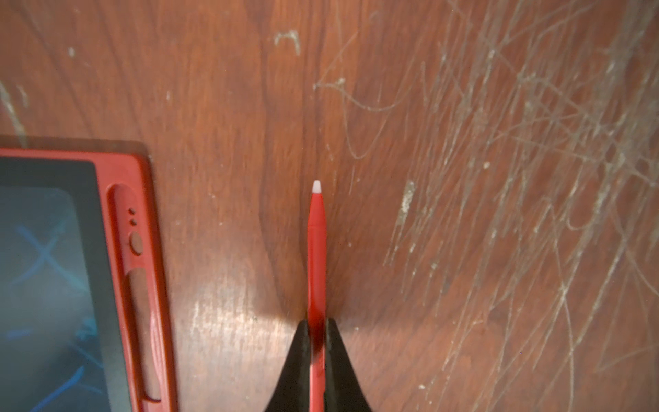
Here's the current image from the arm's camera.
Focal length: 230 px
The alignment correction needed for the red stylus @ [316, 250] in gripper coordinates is 0.2 centimeters left and 3.5 centimeters up.
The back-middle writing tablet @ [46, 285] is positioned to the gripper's left.
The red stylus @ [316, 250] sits 3.6 centimeters from the gripper's fingertips.
